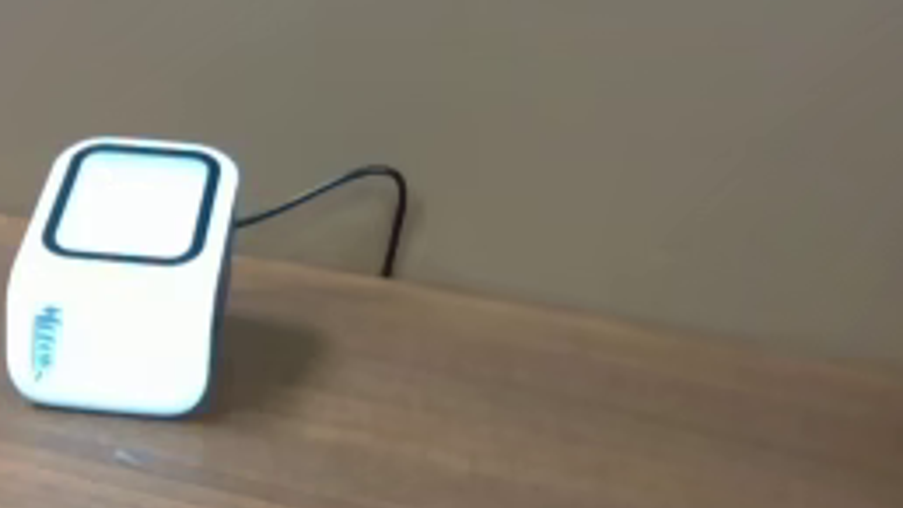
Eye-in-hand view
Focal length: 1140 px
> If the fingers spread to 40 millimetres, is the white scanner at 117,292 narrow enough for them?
no
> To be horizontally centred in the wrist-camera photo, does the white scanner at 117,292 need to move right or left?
right
